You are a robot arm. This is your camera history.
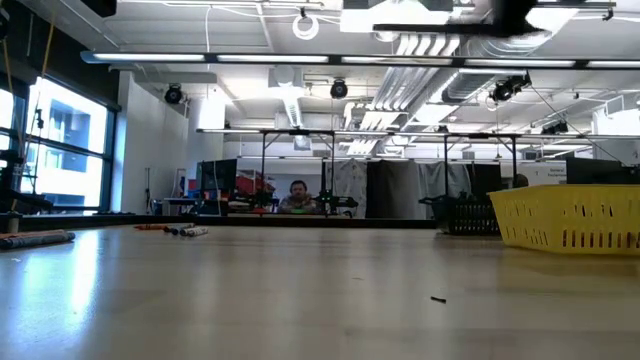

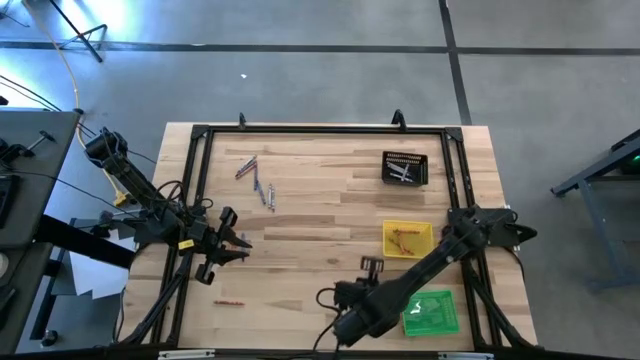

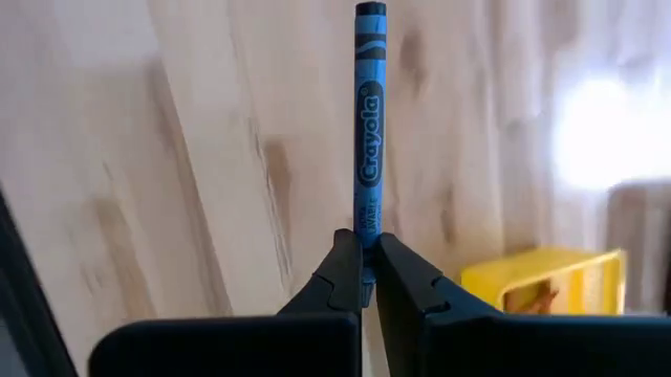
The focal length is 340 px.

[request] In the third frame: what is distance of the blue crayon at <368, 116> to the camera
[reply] roughly 9 centimeters
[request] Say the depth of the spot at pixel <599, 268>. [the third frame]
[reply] roughly 26 centimeters
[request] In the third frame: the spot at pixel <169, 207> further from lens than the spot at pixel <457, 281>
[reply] no
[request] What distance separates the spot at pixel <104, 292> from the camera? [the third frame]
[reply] roughly 20 centimeters
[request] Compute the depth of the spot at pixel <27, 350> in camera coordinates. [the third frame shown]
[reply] roughly 19 centimeters
